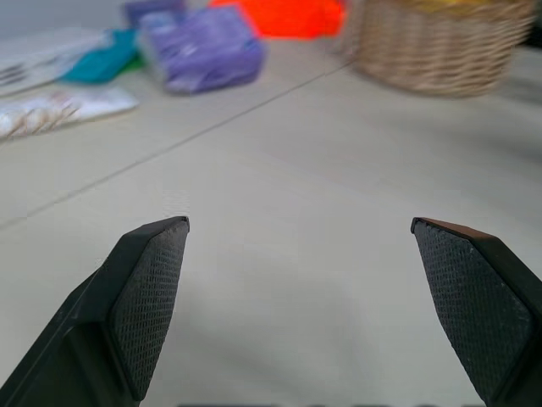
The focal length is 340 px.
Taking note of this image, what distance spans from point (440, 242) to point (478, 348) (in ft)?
0.085

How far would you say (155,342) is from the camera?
7.5cm

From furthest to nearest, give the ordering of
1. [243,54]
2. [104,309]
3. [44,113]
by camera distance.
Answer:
1. [243,54]
2. [44,113]
3. [104,309]

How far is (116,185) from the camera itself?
255mm

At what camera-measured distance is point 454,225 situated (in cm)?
8.7

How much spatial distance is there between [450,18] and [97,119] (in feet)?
1.251

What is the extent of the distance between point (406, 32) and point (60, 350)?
0.433 meters

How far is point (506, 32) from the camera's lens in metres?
0.360

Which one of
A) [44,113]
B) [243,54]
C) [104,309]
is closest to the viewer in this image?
[104,309]

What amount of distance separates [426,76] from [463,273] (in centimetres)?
38.2

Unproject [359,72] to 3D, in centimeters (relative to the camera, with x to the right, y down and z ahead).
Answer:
(11.9, -18.2, 45.6)

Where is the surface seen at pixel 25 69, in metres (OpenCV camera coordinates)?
(-0.281, -0.154, 0.375)

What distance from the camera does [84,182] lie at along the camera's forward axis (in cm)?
25.7

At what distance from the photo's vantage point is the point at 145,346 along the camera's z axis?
0.231 feet

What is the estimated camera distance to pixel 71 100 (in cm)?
32.8

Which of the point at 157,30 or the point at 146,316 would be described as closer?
the point at 146,316

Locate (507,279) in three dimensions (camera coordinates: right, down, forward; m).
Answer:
(0.045, 0.014, 0.064)

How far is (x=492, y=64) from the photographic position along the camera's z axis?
1.265 feet

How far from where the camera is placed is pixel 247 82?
415mm

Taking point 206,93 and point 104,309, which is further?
point 206,93

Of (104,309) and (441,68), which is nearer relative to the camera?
(104,309)

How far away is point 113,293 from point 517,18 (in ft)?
1.520

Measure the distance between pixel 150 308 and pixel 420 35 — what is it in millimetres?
412
